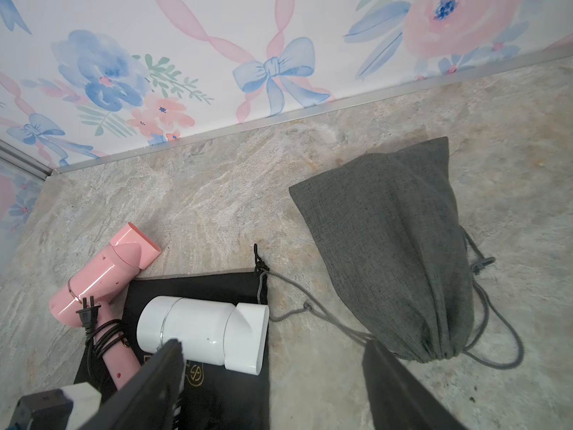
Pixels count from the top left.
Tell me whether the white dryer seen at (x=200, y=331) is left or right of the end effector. left
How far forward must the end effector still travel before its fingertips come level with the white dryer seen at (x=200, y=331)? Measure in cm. approx. 14.7 cm
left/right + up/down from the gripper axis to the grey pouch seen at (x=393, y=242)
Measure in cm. 12.6 cm to the right, then 5.3 cm down
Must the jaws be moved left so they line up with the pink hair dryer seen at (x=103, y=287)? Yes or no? yes
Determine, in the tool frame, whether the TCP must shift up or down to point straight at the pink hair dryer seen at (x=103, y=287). down
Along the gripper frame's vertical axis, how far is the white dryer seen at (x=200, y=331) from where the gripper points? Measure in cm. 17.1 cm down
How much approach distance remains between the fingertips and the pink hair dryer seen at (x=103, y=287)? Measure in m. approx. 0.216 m
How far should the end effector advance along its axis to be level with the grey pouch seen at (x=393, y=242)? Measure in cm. approx. 15.9 cm
